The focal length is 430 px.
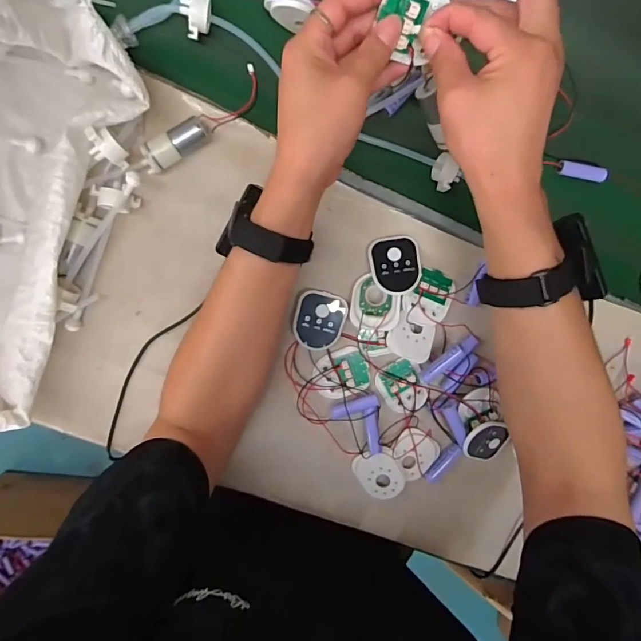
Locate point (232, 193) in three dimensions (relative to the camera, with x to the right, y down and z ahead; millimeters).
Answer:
(-86, -124, 416)

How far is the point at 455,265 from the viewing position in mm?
437

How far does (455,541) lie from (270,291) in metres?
0.359

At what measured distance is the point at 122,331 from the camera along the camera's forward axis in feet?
1.381

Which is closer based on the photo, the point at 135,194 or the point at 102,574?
the point at 102,574

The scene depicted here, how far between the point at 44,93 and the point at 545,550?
1.858 ft

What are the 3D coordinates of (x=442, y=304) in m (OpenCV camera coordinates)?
(0.124, -0.016, 0.436)

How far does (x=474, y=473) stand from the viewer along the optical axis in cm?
48.4

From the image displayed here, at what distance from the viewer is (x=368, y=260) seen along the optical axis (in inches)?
16.80

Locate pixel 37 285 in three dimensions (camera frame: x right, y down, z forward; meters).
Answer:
(-0.233, -0.028, 0.352)

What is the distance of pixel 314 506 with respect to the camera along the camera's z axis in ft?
1.512

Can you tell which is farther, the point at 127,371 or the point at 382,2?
the point at 127,371

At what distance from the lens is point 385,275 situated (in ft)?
1.382

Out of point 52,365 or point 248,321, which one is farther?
point 52,365

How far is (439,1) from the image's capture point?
0.983 ft

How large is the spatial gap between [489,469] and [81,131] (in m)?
0.518

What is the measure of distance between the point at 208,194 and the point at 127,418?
240 mm

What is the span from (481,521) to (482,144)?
40.2 cm

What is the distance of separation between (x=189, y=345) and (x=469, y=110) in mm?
271

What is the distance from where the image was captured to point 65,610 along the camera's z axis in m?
0.233

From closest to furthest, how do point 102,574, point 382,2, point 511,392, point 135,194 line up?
1. point 102,574
2. point 382,2
3. point 511,392
4. point 135,194

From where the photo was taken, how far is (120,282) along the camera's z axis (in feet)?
1.366

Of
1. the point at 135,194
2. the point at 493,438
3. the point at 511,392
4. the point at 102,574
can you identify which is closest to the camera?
the point at 102,574
